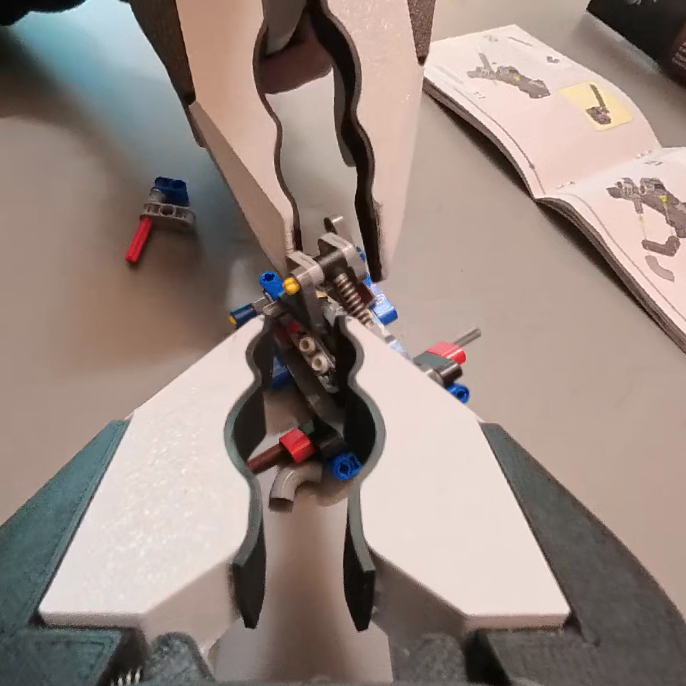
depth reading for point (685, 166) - 288mm
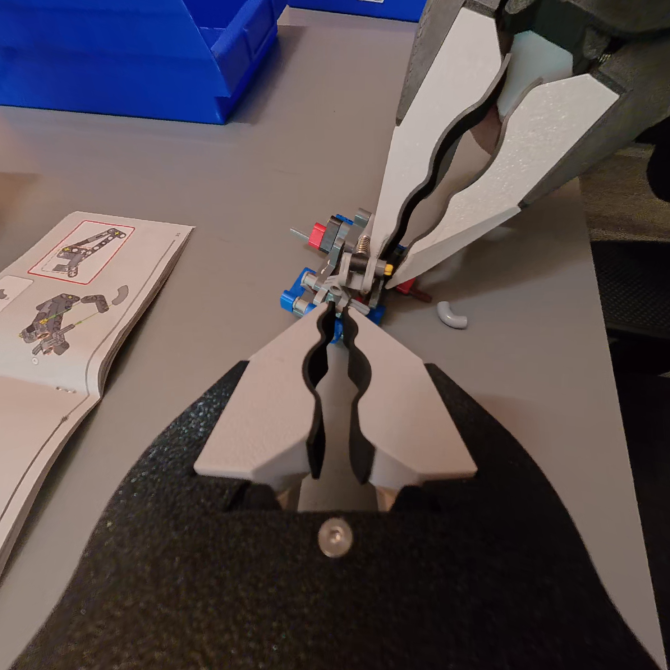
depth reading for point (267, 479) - 64mm
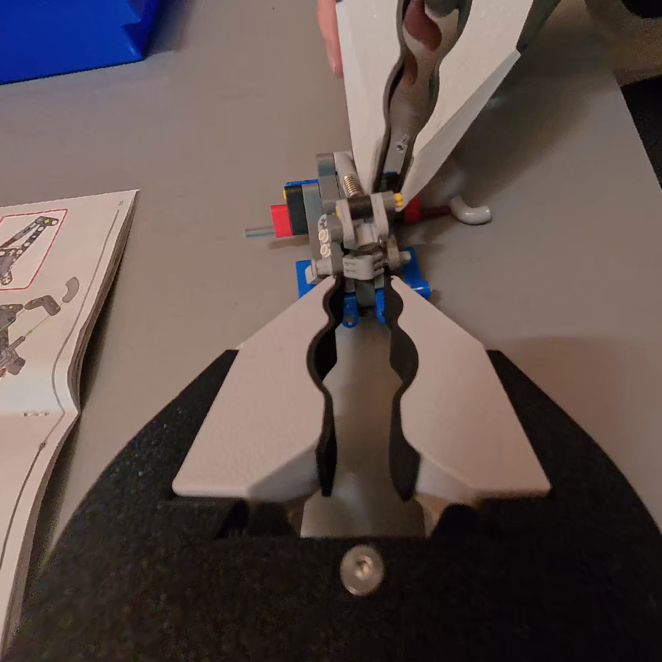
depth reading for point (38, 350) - 191mm
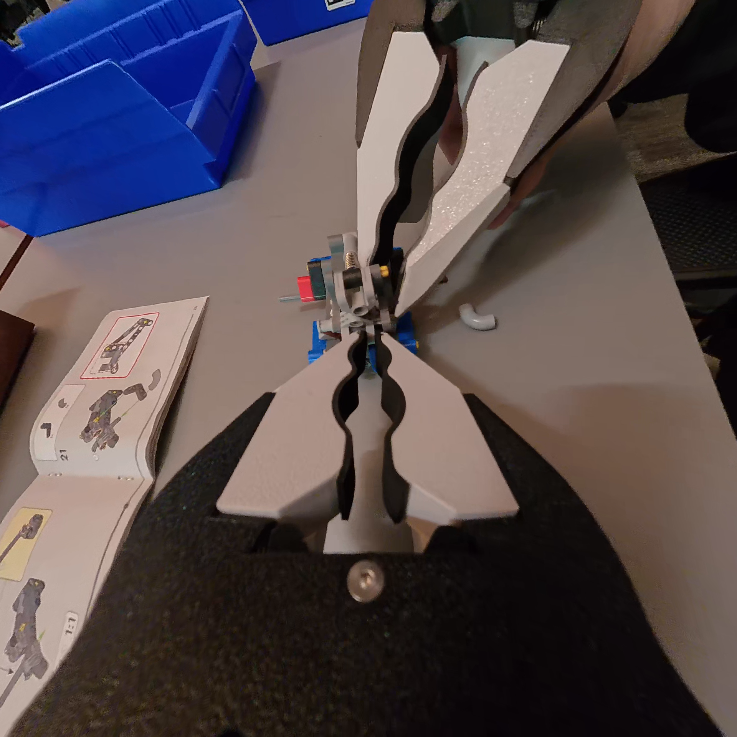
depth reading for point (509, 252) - 183mm
